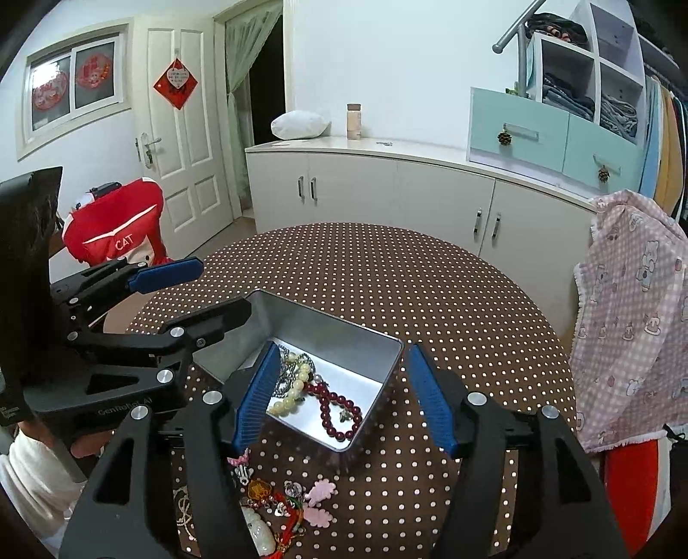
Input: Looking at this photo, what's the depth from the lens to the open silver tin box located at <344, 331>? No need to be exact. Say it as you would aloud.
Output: Twenty-one centimetres
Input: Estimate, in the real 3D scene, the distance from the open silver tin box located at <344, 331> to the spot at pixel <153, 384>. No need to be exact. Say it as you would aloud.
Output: Fifteen centimetres
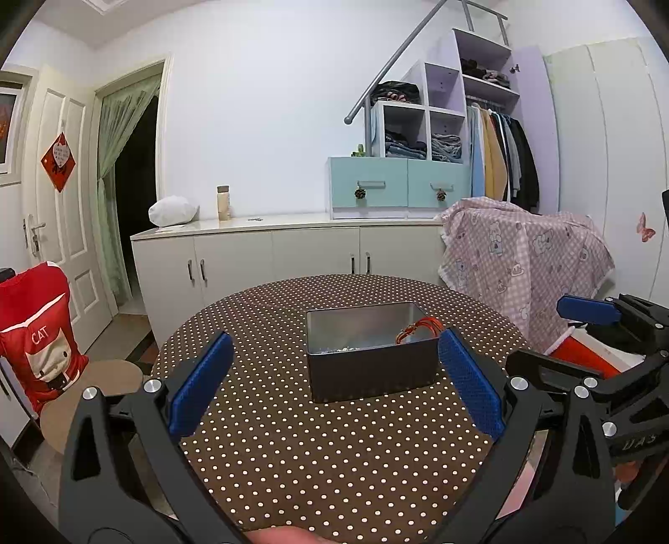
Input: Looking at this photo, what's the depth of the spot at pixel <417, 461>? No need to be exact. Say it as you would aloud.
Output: Sixteen centimetres
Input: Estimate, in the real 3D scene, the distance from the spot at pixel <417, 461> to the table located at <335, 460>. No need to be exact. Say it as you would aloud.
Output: Seven centimetres
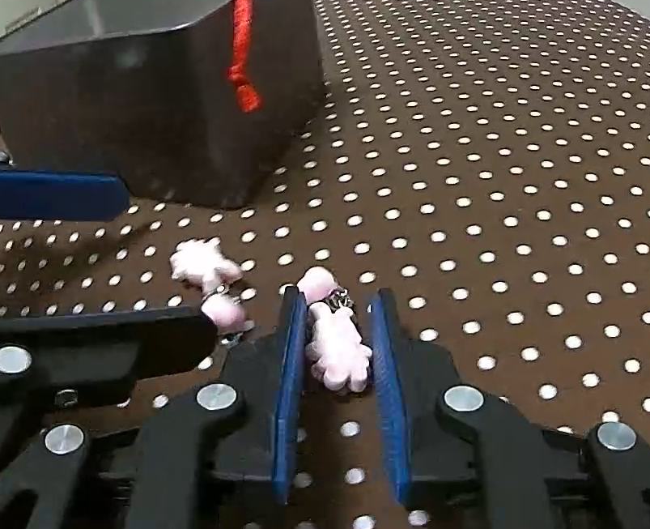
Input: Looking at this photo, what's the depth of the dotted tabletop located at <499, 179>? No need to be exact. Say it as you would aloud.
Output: Sixteen centimetres
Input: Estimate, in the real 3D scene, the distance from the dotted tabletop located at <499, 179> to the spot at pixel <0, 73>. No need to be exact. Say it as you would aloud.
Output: Twenty centimetres
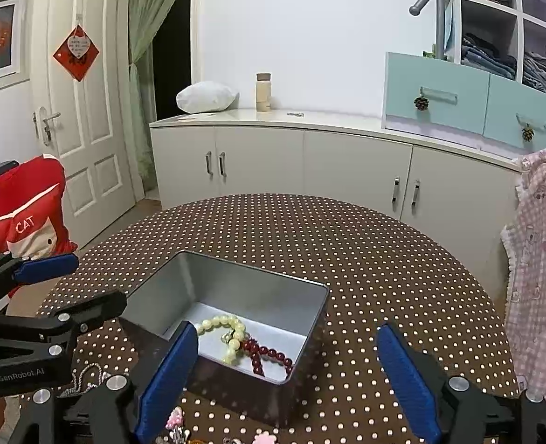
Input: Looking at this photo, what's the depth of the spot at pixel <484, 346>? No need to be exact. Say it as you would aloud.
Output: Twenty-one centimetres
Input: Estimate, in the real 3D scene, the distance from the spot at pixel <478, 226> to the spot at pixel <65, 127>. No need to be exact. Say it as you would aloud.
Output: Two hundred twenty-five centimetres
